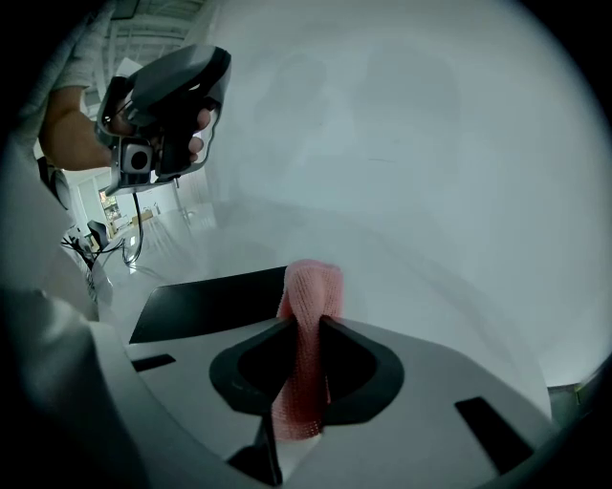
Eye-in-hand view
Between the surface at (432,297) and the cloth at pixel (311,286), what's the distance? I'd say 26.5cm.
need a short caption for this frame Gripper holding a pink cloth over a white surface
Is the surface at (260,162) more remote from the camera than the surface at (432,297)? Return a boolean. true
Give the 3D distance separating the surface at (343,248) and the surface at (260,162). The distance is about 42.6cm.
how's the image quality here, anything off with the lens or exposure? It's a dim, slightly hazy fisheye shot with dark vignetting at the corners.
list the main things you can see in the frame pink cloth, black gripper jaws, handheld device, person's arm, cables, white surface
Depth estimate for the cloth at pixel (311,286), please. The depth is 10.1cm.
